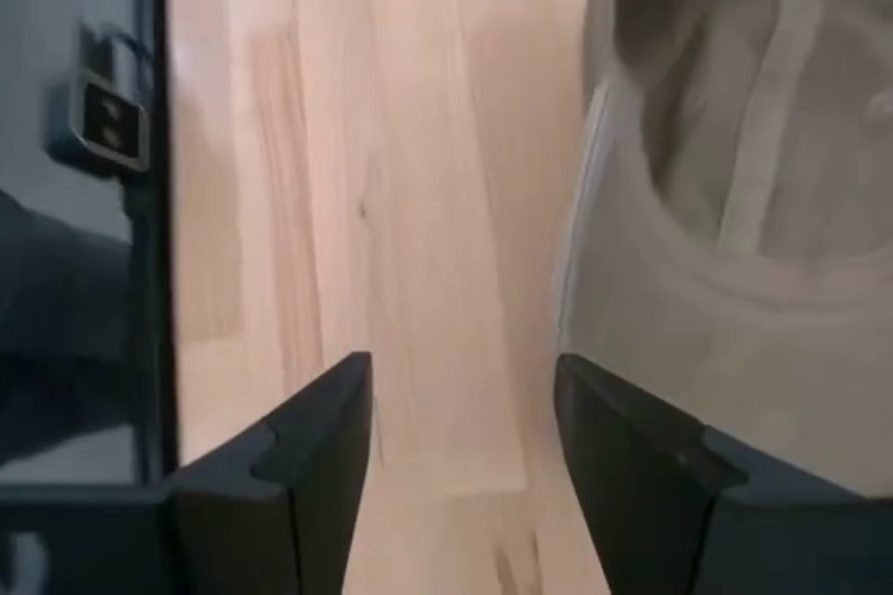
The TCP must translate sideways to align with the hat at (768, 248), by 13 cm right.
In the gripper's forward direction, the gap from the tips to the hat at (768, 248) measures 12 cm.
